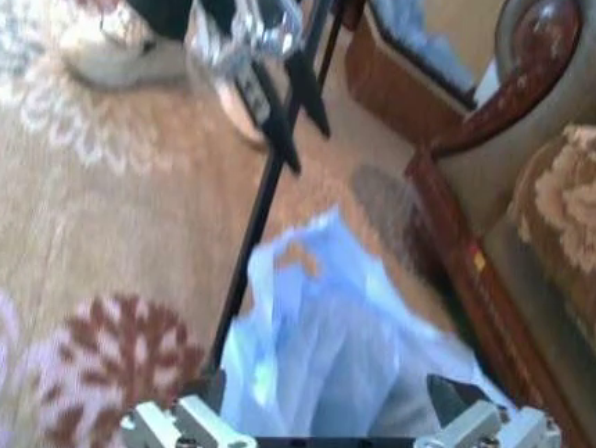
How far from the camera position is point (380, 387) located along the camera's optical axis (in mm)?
312

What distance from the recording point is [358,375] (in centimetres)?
30.8

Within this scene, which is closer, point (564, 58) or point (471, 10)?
point (564, 58)

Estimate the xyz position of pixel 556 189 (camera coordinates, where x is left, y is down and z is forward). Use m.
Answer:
(-0.437, -0.043, 0.758)

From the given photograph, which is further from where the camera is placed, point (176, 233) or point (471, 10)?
point (471, 10)

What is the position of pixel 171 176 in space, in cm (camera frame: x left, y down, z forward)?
(22.2, -6.1, 79.3)

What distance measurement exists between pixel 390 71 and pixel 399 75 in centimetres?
3.6

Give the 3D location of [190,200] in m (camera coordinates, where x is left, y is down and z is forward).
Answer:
(0.187, -0.030, 0.789)

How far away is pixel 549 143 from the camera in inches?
32.03

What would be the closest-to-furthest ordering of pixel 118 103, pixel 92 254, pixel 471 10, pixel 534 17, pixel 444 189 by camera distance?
pixel 92 254 → pixel 118 103 → pixel 534 17 → pixel 444 189 → pixel 471 10

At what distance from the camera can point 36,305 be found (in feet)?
1.68

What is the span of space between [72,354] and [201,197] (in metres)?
0.35

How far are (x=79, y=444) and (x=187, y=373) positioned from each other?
5.93 inches

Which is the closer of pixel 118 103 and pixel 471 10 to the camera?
pixel 118 103

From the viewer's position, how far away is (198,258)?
71.7 cm

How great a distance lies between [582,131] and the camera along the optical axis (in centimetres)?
78.0

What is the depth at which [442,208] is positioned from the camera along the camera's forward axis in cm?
103.8

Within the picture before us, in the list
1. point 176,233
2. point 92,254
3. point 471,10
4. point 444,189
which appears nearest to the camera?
point 92,254

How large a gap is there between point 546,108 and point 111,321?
2.768 ft

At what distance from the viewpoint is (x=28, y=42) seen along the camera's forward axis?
0.78m

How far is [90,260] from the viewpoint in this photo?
59.4 cm

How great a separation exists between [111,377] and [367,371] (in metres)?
0.34

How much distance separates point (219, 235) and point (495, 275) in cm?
55.1
